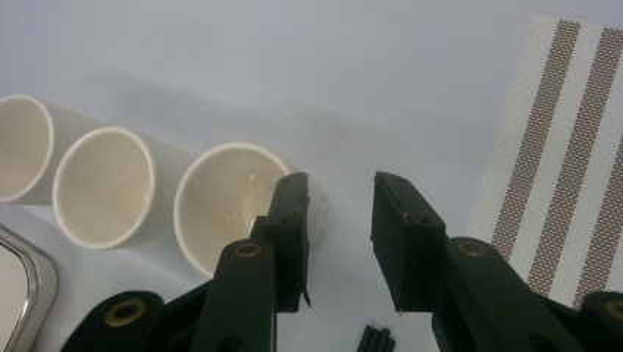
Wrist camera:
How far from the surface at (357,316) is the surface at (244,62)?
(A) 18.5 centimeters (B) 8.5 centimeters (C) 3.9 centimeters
A
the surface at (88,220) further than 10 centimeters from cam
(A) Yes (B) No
A
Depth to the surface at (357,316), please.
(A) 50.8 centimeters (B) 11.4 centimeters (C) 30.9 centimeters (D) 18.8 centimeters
D
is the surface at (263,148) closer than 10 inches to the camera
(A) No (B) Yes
B
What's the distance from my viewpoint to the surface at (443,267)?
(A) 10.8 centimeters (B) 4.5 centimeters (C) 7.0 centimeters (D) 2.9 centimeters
C
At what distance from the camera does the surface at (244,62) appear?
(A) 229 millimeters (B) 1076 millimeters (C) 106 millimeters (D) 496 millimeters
A
